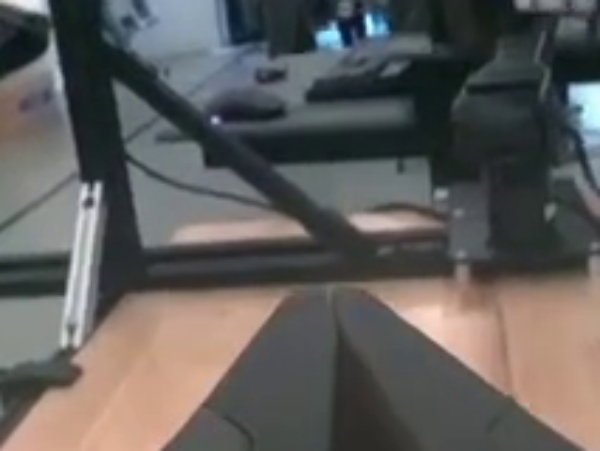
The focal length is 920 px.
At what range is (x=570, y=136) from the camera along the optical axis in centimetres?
77.7

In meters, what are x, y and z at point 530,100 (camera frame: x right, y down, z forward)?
(0.185, -0.102, 0.743)

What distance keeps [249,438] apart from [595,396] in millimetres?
562

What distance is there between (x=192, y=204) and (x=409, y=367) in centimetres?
88.8

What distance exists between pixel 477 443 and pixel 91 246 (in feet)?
2.483

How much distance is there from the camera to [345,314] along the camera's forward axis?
9.8 centimetres

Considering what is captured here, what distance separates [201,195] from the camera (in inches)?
37.91

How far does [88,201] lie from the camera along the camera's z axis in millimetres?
822

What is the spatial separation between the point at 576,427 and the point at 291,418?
20.64 inches

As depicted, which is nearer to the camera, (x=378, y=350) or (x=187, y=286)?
(x=378, y=350)

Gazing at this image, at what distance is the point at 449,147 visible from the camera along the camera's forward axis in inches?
44.27

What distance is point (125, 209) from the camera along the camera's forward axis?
83.6 cm

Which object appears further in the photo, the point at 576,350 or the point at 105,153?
the point at 105,153

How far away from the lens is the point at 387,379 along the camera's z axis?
0.082m

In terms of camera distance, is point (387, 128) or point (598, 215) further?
point (387, 128)

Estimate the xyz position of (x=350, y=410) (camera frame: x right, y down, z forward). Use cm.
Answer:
(0.5, 1.7, 8.8)

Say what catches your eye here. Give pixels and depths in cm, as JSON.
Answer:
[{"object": "table", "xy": [176, 387], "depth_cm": 66.4}]

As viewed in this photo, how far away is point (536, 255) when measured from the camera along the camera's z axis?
2.526 feet
